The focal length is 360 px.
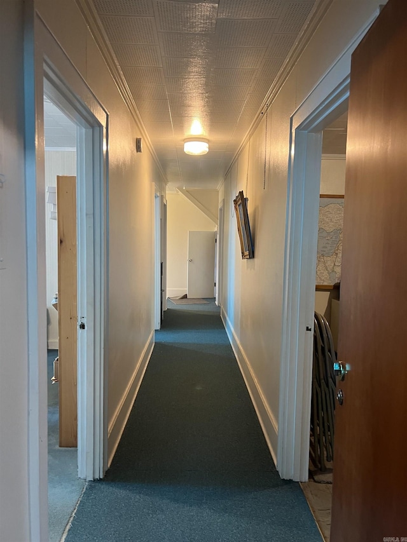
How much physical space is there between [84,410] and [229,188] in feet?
12.7

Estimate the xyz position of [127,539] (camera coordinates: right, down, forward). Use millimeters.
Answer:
(-342, 1212, 1631)

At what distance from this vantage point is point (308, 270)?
2.01m

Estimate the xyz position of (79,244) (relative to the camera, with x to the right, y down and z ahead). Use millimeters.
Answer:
(-673, -145, 1959)

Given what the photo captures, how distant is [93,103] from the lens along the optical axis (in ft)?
5.69

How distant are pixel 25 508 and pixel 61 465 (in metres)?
1.14

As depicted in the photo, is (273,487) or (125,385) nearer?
(273,487)

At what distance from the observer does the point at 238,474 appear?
213cm

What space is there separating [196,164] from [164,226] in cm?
158

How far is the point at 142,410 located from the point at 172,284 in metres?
6.01

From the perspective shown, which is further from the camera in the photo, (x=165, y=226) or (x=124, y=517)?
(x=165, y=226)

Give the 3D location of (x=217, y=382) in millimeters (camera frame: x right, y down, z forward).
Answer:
(133, 1087, 3518)

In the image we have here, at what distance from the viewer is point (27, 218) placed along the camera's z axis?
111cm

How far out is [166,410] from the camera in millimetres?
2939

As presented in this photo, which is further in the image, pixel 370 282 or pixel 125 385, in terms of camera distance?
pixel 125 385

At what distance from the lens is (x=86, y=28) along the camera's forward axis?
5.27 feet

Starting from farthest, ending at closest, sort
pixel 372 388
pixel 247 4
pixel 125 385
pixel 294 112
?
pixel 125 385, pixel 294 112, pixel 247 4, pixel 372 388

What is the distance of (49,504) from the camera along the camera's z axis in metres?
1.86

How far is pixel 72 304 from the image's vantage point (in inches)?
91.4

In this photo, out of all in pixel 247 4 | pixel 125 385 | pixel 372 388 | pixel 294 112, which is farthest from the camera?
pixel 125 385

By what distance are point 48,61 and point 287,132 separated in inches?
54.2

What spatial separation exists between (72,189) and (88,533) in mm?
1862

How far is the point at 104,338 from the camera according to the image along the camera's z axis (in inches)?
80.4
